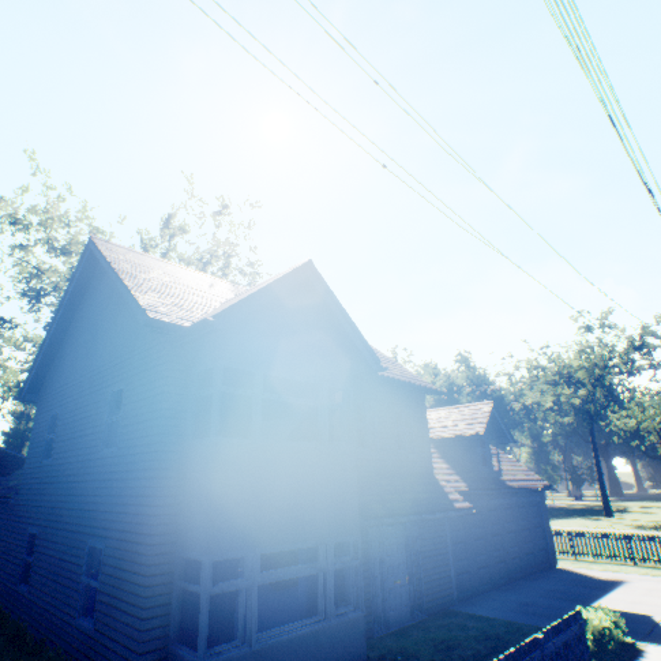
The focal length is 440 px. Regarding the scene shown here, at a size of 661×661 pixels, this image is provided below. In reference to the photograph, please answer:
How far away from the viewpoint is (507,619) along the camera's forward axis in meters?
13.1

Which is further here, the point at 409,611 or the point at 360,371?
the point at 409,611

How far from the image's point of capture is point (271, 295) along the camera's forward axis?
9.57 m

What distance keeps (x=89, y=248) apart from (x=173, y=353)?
702 centimetres

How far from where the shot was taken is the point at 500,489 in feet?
61.1

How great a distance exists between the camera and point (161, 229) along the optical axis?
110 feet

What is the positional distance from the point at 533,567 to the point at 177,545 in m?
17.1

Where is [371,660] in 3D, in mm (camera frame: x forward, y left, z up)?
(10057, -885, -7375)

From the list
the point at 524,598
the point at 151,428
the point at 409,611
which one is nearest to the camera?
the point at 151,428

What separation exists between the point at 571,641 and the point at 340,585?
14.9 feet

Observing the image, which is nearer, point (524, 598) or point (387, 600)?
point (387, 600)

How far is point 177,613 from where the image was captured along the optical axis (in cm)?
798

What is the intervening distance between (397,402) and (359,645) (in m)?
7.10

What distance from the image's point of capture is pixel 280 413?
65.2 feet

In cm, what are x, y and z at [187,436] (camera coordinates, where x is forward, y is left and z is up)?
(900, 300, -222)

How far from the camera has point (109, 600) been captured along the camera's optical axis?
8574mm

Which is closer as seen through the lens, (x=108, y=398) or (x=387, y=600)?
(x=108, y=398)

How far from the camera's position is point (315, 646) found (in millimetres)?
8788

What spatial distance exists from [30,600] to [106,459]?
531 centimetres

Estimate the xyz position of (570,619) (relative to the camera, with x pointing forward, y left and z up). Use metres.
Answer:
(8.82, -4.56, -5.53)

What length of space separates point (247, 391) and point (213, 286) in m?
7.10

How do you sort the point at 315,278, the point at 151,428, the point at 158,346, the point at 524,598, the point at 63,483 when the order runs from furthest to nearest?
the point at 524,598 → the point at 63,483 → the point at 315,278 → the point at 158,346 → the point at 151,428

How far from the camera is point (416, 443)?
15.2 m
